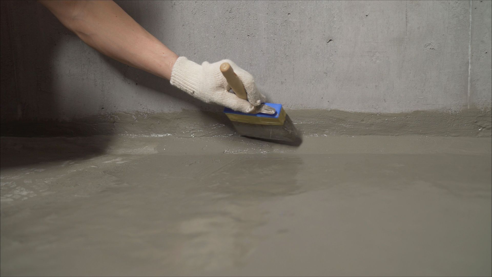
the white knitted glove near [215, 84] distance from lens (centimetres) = 77
